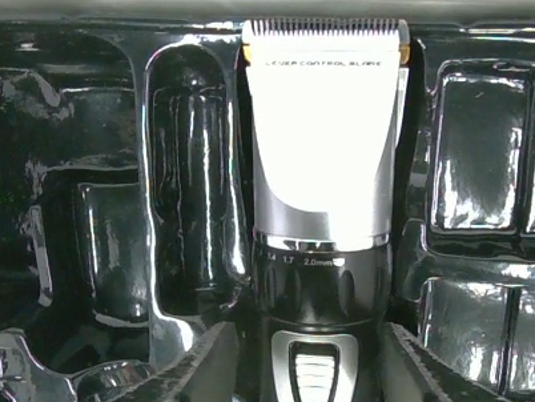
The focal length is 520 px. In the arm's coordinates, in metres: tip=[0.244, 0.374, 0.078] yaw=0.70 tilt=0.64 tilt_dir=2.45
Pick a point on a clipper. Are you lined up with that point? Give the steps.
Clipper: pixel (325, 76)
Spot straight below the gripper: (308, 336)
Gap right in the image ≈ 0.005 m
Gap up in the image ≈ 0.071 m
Image right, in the arm's axes = (cos(yaw), sin(yaw)) = (cos(0.70), sin(0.70)) = (0.765, 0.644)
Image up, in the arm's axes = (-sin(yaw), cos(yaw)) = (-0.644, 0.765)
Move = gap right × image right + gap up × image up = 0.005 × (0.765, 0.644) + 0.071 × (-0.644, 0.765) = (-0.042, 0.058) m
Goal = tip + move = (0.244, 0.374) + (-0.042, 0.058) = (0.202, 0.432) m
Length of the move = √((-0.042)² + 0.058²) = 0.072 m
Lined up (within 0.02 m)? 0.072 ≥ 0.02, so no
